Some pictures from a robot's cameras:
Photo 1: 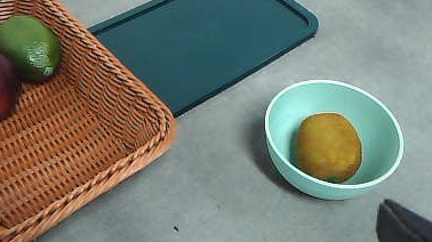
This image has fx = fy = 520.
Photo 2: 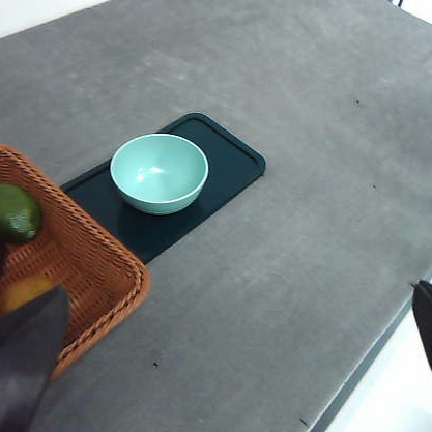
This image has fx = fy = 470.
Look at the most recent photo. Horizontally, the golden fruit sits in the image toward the left.
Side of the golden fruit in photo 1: right.
